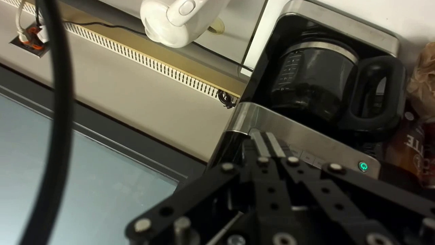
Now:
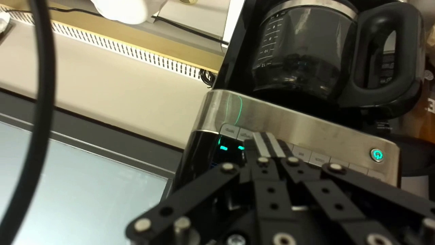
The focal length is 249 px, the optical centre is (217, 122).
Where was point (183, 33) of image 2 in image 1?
[207, 56]
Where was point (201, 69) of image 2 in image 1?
[219, 89]
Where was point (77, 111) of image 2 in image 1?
[106, 112]
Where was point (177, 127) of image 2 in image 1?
[192, 138]
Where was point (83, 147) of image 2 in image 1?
[107, 144]
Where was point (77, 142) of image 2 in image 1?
[103, 138]
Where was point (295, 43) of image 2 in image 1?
[306, 75]
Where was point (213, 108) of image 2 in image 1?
[242, 115]
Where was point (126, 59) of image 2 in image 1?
[154, 73]
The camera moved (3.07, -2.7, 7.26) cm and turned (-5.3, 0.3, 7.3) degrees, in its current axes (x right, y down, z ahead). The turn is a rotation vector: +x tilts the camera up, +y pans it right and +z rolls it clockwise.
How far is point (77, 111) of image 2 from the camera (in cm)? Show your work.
In image 1: (106, 112)
Lens distortion: small
With the camera's turn undone = (106, 112) rotated by (5.3, -0.3, -7.3) degrees = (102, 103)
Shift in x = 102 - 77 = 25 px
Pixels from centre = 102 - 217 = -115 px
Depth = (focal length · move right - pixels from centre · move ahead) / shift = (249 · 3.07 - (-115) · 7.26) / 25 = (764.43 - (-834.9)) / 25 = 1599.33 / 25 = 64.0 cm
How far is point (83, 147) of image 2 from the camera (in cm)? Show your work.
In image 1: (107, 144)
Lens distortion: small
With the camera's turn undone = (107, 144) rotated by (5.3, -0.3, -7.3) degrees = (108, 135)
Shift in x = 108 - 83 = 25 px
Pixels from centre = 108 - 217 = -109 px
Depth = (focal length · move right - pixels from centre · move ahead) / shift = (249 · 3.07 - (-109) · 7.26) / 25 = (764.43 - (-791.34)) / 25 = 1555.77 / 25 = 62.2 cm
